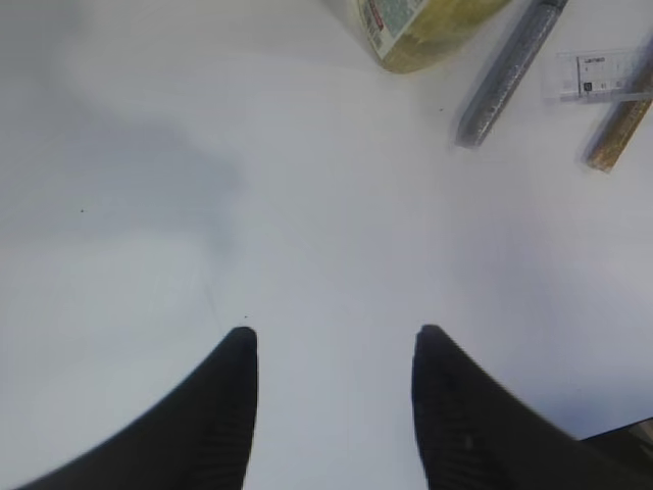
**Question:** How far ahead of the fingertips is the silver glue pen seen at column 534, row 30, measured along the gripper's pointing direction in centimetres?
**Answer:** Around 23.0cm

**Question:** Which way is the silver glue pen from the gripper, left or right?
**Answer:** Right

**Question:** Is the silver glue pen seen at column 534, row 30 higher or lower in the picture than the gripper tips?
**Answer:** Higher

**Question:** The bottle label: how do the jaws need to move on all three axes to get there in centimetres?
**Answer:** Right by 2.7cm, then up by 8.1cm, then forward by 18.0cm

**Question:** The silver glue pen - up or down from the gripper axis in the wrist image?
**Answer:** Up

